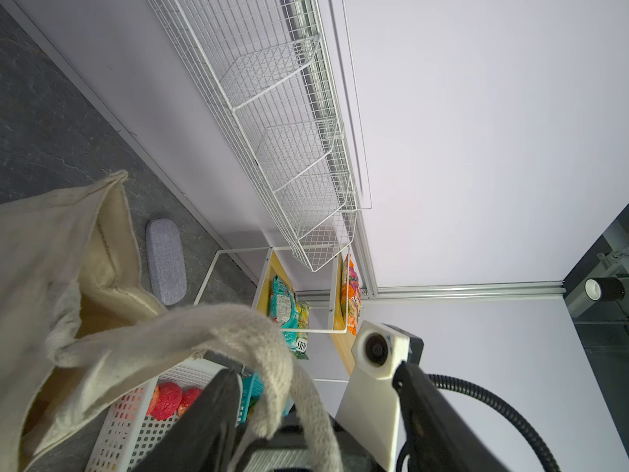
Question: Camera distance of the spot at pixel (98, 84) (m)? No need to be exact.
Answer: 0.44 metres

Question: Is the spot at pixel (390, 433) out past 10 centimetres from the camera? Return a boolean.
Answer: True

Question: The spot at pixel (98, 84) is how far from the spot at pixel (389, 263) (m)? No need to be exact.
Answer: 0.74 metres

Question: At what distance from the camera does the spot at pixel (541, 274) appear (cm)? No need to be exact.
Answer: 76 centimetres

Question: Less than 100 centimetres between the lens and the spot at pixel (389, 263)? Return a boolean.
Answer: True

